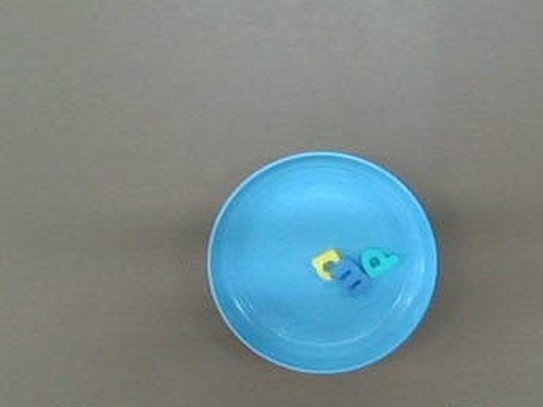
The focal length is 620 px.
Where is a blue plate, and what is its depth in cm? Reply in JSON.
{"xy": [312, 203], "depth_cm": 54.0}
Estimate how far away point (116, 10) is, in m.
0.524
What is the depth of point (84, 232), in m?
0.555
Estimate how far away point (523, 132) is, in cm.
53.1
